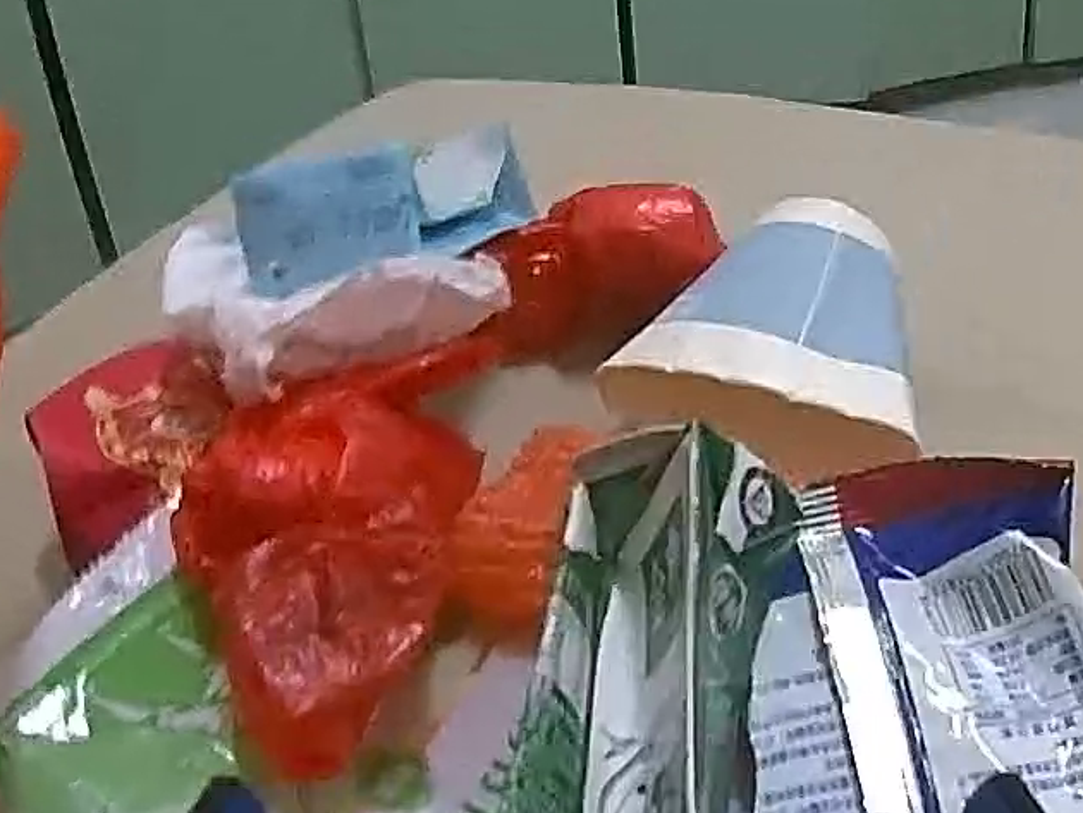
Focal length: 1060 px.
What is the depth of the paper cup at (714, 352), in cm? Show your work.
Actual span ~ 8.3 cm
Edge pixels: (596, 369), (904, 327)
Apparent span = sqrt((904 - 596)**2 + (369 - 327)**2) = 311 px
Distance from the camera = focal length * actual span / apparent span = 1060 * 8.3 / 311 = 28.3 cm
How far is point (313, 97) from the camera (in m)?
1.411
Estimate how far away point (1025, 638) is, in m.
0.190
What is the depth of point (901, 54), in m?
1.806
